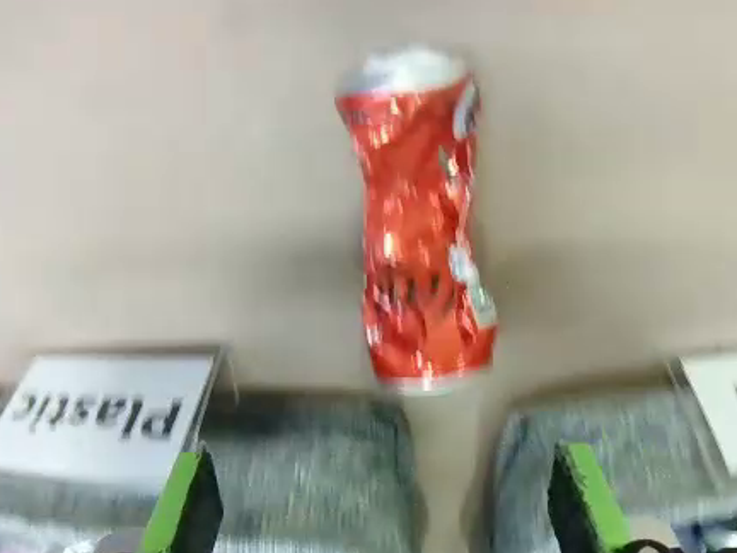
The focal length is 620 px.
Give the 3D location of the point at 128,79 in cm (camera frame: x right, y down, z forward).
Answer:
(-11.1, -9.2, 26.2)

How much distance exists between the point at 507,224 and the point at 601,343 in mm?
75

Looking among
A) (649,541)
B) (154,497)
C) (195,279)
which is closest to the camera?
(649,541)

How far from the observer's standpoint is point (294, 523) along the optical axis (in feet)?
0.713

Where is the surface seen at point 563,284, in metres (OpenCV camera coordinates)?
(0.089, 0.003, 0.270)

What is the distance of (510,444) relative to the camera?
0.275 meters

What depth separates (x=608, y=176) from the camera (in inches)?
10.00

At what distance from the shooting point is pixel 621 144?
249 mm

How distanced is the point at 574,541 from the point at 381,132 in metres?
0.148

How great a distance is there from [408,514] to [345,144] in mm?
167

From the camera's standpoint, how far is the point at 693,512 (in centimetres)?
19.4

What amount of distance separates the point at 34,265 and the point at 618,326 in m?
0.299

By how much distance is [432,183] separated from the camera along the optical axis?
230 millimetres

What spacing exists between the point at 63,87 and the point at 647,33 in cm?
27.0

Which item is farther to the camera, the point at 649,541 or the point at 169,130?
the point at 169,130

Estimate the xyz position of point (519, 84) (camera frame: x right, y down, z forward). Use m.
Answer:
(0.064, -0.082, 0.246)

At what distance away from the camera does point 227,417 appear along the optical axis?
28.9 centimetres

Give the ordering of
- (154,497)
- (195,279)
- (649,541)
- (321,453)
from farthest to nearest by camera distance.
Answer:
(195,279) → (321,453) → (154,497) → (649,541)

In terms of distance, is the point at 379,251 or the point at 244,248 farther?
the point at 244,248

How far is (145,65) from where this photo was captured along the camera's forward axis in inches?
10.19

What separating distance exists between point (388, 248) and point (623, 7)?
146mm

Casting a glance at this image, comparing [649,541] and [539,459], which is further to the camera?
[539,459]

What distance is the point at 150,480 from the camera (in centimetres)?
23.9
